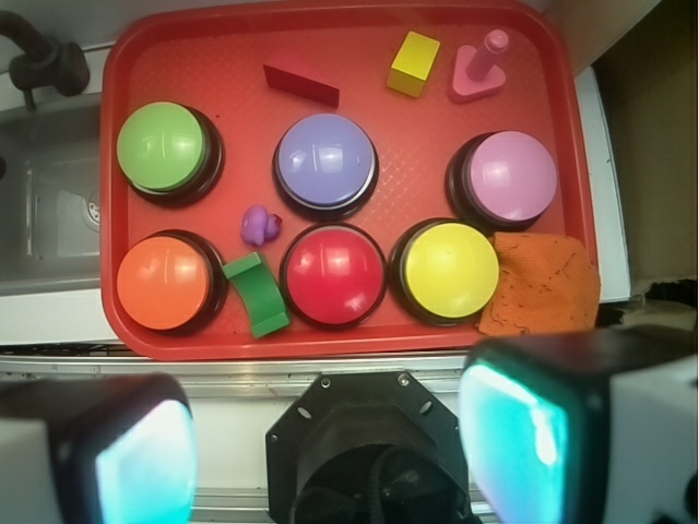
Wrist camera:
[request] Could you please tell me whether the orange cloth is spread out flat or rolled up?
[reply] The orange cloth is lying mostly flat.
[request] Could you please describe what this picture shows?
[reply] A red tray beside a sink holds six round, colourful domed buttons along with some small toy-like blocks and an orange cloth, with parts of a gripper visible at the bottom.
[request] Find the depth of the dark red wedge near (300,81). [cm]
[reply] 28.6 centimeters.
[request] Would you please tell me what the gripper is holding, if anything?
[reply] Nothing at all.
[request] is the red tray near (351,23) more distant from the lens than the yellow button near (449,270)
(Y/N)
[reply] Y.
